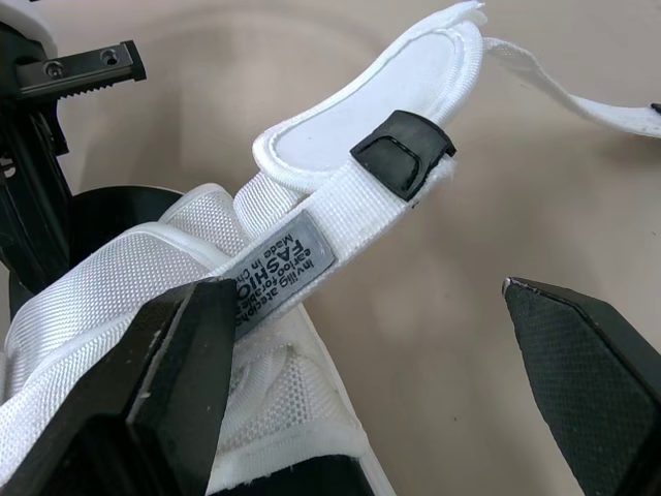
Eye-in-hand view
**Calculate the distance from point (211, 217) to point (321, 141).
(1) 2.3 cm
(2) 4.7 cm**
(2) 4.7 cm

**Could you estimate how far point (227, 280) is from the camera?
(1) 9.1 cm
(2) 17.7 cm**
(1) 9.1 cm

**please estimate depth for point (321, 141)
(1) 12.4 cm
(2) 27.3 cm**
(1) 12.4 cm

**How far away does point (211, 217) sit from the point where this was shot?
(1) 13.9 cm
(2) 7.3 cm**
(1) 13.9 cm

